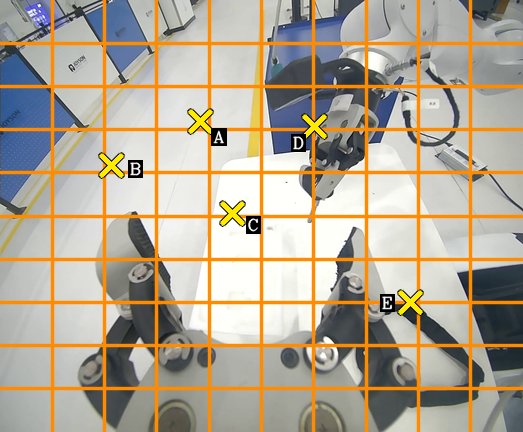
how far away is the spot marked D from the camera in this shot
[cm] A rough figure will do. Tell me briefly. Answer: The depth is 68 centimeters.
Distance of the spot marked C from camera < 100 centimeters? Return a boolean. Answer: true
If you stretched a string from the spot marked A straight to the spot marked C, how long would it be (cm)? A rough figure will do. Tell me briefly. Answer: Straight line: 193 centimeters.
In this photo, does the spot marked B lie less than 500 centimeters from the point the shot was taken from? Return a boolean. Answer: true
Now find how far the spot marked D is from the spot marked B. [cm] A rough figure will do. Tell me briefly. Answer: My estimate is 215 centimeters.
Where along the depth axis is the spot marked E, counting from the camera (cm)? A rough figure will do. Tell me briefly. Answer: Maybe 39 centimeters.
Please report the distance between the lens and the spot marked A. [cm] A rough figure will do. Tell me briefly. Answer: I'd say 210 centimeters.
